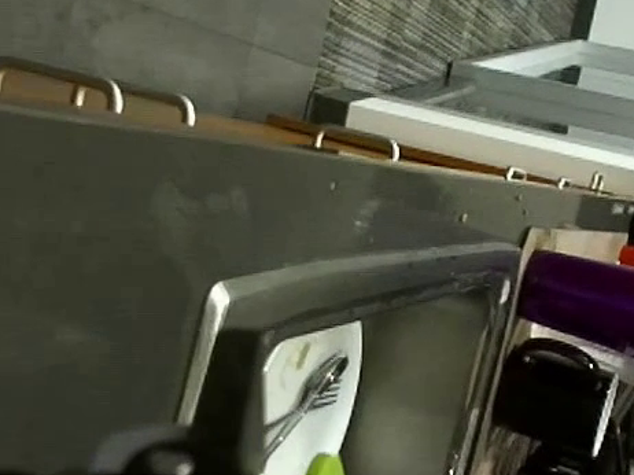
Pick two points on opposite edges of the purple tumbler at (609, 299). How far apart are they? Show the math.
Physical size ≈ 7.3 cm
Edges: (600, 345), (617, 265)
Size in pixels = sqrt((617 - 600)^2 + (345 - 265)^2) = 82 px
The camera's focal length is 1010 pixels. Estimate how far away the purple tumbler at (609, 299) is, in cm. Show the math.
Distance from the camera = focal length * physical size / size in pixels = 1010 * 7.3 / 82 = 89.9 cm
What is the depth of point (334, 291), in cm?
47.2
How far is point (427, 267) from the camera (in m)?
0.613
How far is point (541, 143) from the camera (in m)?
2.248
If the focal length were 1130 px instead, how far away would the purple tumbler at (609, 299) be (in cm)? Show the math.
Distance from the camera = focal length * physical size / size in pixels = 1130 * 7.3 / 82 = 100.6 cm
